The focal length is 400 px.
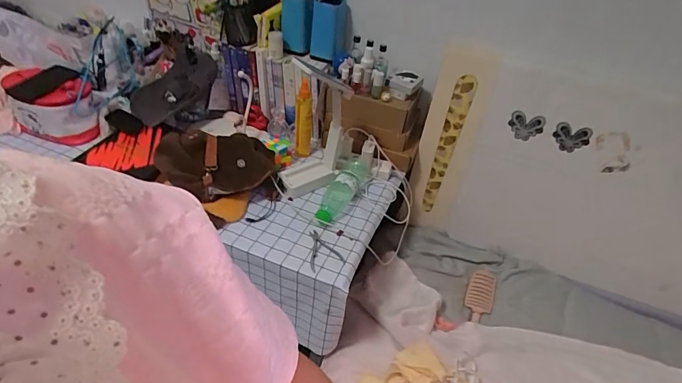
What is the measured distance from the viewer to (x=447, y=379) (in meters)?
0.898

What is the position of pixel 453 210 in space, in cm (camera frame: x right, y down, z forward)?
(32.3, 5.6, 115.9)

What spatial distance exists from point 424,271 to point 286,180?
0.468m

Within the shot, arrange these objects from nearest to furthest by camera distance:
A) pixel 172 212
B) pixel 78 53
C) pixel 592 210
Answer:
pixel 172 212 → pixel 592 210 → pixel 78 53

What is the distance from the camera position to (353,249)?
87.1 cm

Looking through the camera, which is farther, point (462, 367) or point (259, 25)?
point (259, 25)

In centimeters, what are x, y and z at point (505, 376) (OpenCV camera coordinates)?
(37.6, 42.4, 92.3)

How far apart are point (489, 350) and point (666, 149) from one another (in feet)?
1.976

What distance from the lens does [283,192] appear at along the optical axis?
38.21 inches

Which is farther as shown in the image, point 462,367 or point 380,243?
point 380,243

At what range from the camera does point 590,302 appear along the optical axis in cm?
106.6

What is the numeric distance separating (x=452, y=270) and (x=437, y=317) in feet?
0.560

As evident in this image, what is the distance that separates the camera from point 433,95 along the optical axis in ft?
3.453

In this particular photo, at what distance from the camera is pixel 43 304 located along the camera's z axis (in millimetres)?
159

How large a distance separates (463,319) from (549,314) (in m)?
0.217

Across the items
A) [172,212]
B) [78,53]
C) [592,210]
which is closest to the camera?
[172,212]

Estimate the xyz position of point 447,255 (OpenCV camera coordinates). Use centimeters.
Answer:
(30.6, 18.5, 116.1)

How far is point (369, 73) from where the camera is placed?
1060 millimetres

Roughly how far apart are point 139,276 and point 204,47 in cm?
120.3

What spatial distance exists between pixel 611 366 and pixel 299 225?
804 millimetres

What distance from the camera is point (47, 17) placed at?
1.349 metres

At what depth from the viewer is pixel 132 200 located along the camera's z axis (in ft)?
0.690

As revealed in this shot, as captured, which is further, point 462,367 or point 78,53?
point 78,53
